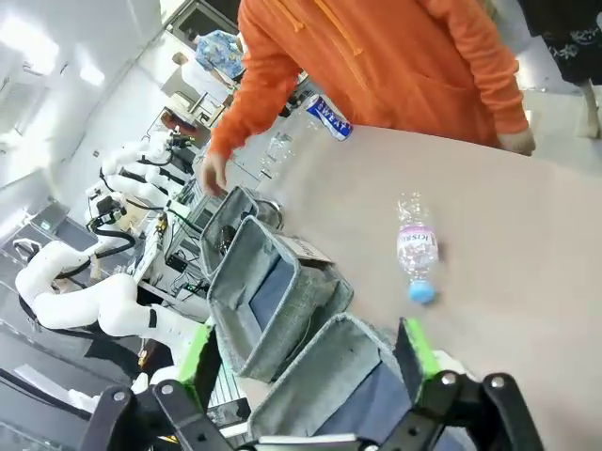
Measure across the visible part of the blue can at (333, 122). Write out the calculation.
True span ≈ 13.3 cm
Edge pixels: (310, 100), (348, 136)
Span in pixels = √((348 - 310)² + (136 - 100)²) = 52 px
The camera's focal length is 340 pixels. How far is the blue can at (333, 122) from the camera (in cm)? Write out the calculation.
Distance from the camera = focal length × true span / span in pixels = 340 × 13.3 / 52 = 87.0 cm
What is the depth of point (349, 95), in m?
0.76
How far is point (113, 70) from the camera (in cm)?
419.3
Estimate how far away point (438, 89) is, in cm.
60.9
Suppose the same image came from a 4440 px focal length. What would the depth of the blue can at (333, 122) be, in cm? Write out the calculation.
Distance from the camera = focal length × true span / span in pixels = 4440 × 13.3 / 52 = 1135.6 cm
